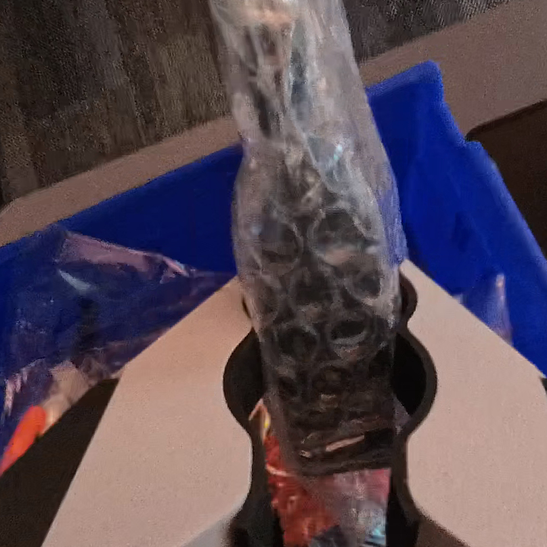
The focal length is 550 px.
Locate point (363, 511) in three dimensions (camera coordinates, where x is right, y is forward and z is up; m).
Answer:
(0.024, 0.135, -0.063)

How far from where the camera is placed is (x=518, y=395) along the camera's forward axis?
0.276 ft

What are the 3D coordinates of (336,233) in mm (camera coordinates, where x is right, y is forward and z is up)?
(12, 92, 6)

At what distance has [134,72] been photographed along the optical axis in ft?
4.21

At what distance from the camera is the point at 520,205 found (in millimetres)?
275

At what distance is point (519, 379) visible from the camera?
8.7 cm

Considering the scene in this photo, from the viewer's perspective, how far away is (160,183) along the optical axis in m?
0.21

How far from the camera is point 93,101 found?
1.29m

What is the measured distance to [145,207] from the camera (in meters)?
0.21

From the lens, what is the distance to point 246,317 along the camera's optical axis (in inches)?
4.35

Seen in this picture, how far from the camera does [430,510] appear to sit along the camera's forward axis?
2.59 inches
